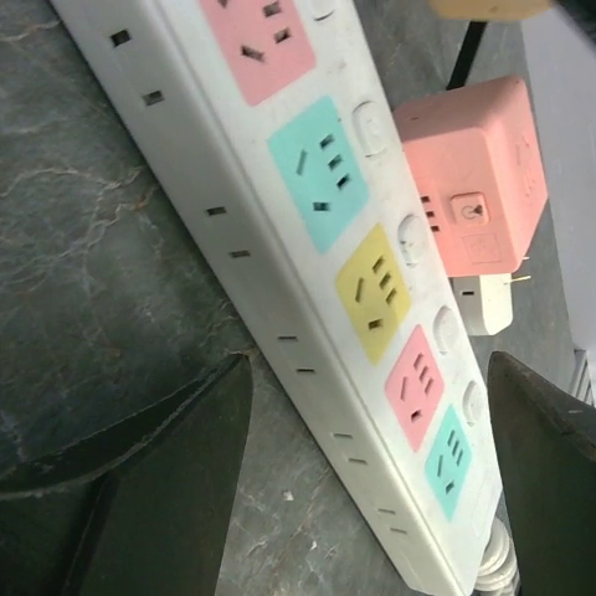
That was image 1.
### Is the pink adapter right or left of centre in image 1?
Right.

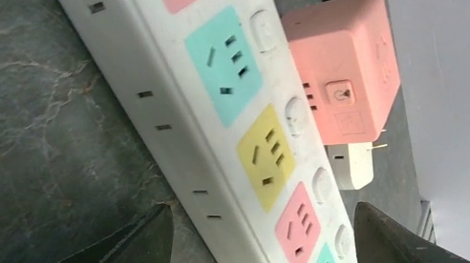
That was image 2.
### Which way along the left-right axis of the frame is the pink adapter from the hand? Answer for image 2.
Right.

